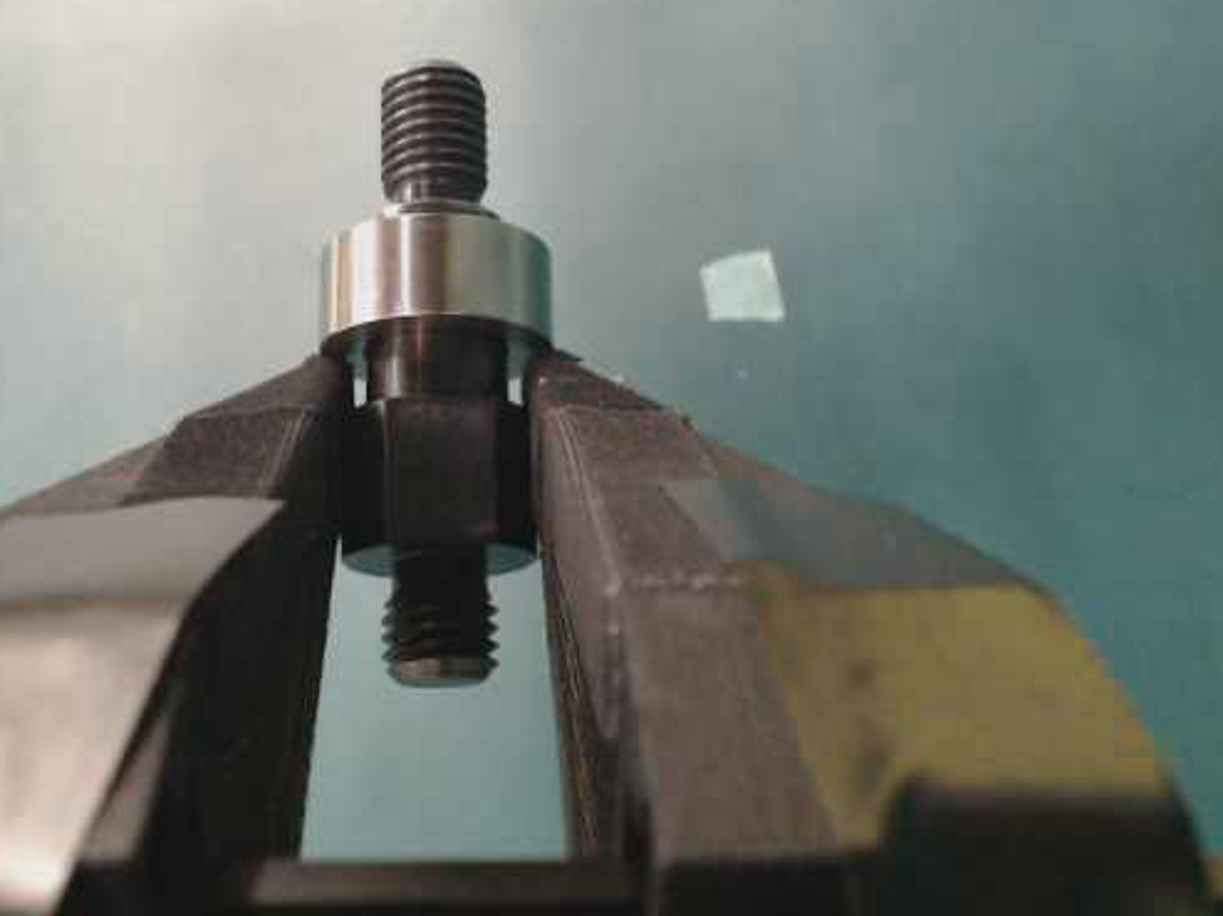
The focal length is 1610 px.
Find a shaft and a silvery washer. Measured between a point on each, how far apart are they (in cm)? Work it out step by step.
Shaft: pixel (434, 134), depth ≈ 16.2 cm
Silvery washer: pixel (434, 278), depth ≈ 15.7 cm
Gap in the image plane ≈ 1.5 cm
Depth gap = 16.2 - 15.7 = 0.5 cm
Total distance = √(gap in the image plane² + depth gap²) = √(1.5² + 0.5²) = 1.6 cm
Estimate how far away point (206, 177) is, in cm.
24.9
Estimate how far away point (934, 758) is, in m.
0.071
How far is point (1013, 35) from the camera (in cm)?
21.2
